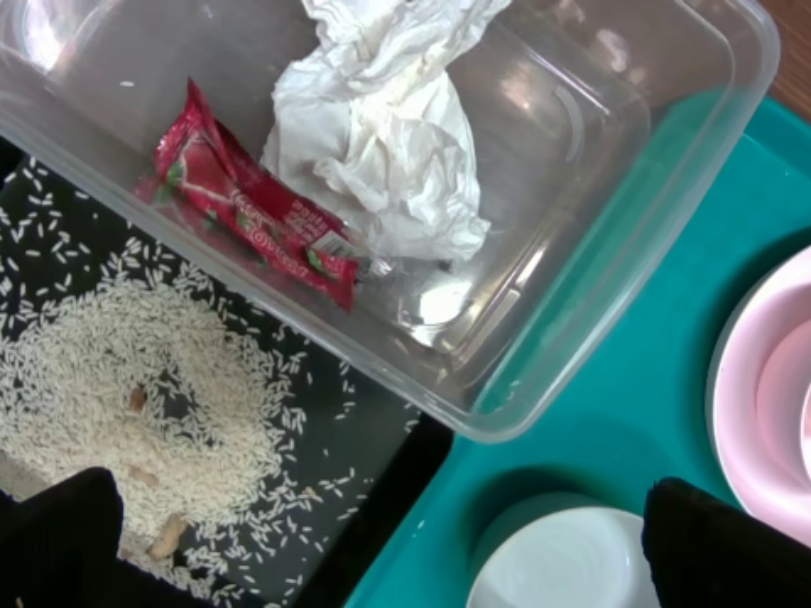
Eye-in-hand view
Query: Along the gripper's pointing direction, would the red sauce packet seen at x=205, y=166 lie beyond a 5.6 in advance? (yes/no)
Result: Yes
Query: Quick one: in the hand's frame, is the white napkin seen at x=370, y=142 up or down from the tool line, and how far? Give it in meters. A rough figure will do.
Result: 0.03 m up
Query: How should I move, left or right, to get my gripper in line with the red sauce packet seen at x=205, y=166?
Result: Left
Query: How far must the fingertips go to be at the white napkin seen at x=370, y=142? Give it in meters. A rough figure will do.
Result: 0.19 m
